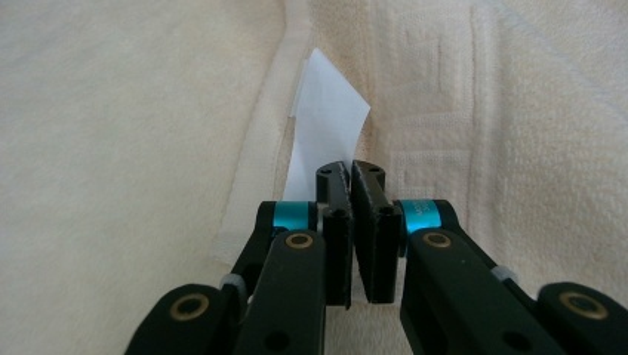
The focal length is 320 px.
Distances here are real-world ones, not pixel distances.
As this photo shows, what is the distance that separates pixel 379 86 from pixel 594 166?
86mm

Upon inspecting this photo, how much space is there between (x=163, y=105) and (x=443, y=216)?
0.130 meters

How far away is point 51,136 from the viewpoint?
0.481 feet

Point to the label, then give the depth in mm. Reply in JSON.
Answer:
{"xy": [326, 119], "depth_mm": 124}

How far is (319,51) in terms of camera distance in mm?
154

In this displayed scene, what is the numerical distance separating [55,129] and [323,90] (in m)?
0.125

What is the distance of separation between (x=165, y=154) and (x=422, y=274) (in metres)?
0.116

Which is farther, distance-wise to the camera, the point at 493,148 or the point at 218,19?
the point at 218,19

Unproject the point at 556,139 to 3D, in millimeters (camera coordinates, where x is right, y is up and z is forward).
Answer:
(94, 15, 124)

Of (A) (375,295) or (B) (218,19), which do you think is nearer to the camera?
(A) (375,295)

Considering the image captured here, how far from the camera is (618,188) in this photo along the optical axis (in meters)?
0.113

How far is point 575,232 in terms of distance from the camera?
110 mm

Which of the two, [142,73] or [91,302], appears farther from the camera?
[142,73]

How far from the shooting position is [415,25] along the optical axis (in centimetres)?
14.8

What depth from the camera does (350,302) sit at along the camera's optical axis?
3.30 inches

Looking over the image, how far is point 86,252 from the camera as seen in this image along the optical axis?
0.396 ft

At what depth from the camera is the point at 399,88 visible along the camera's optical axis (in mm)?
142

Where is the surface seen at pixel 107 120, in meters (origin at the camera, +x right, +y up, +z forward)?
(-0.095, 0.026, 0.148)
